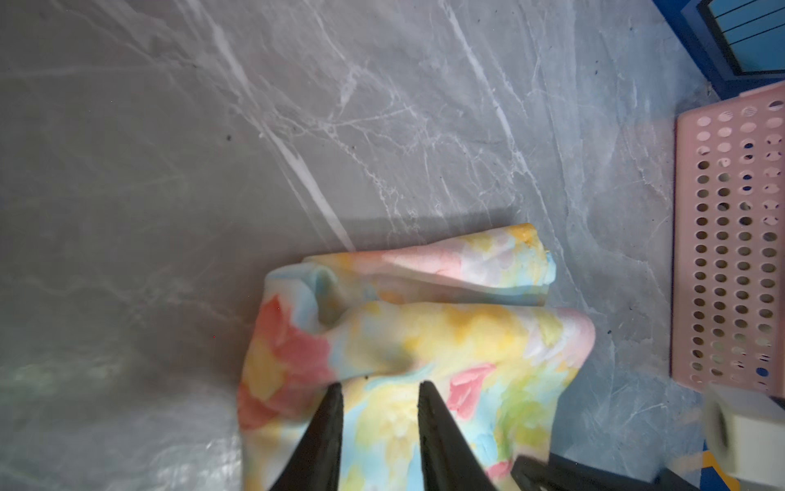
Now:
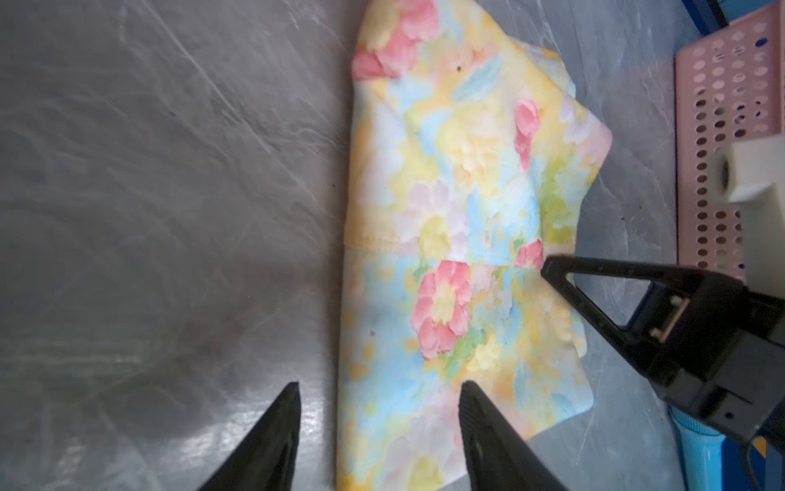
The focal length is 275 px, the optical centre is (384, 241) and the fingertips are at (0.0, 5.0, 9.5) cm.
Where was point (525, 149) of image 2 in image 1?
[469, 394]
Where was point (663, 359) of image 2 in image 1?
out of view
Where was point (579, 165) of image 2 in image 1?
[554, 370]
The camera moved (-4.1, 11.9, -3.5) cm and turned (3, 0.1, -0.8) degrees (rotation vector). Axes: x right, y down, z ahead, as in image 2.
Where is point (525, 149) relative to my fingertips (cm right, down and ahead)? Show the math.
In image 1: (469, 394)
Lens distortion: small
Without the rotation = (469, 394) rotated by (-3, -0.1, 0.8) degrees = (469, 415)
Shift in y = 415 - 149 = 266 px
Pixels from centre = 415 - 241 = 174 px
Depth = (focal length * move down - pixels from centre * move ahead) / shift = (275 * 11.9 - 174 * (-3.5)) / 266 = (3272.5 - (-609)) / 266 = 3881.5 / 266 = 14.6 cm
Right of the camera ≈ 7.5 cm
Down from the camera ≈ -4.5 cm
From the fingertips = (right, down, depth) - fingertips = (7.5, -4.5, 14.6) - (0.0, 5.0, 9.5) = (7.5, -9.5, 5.1) cm
Between the fingers? no
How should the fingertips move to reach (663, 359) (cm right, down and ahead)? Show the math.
In image 1: out of view, so can't triangulate
Depth ≈ 15.7 cm
Right of the camera ≈ 16.0 cm
Down from the camera ≈ 6.3 cm
From the fingertips = (right, down, depth) - fingertips = (16.0, 6.3, 15.7) - (0.0, 5.0, 9.5) = (16.0, 1.3, 6.2) cm
Between the fingers? no
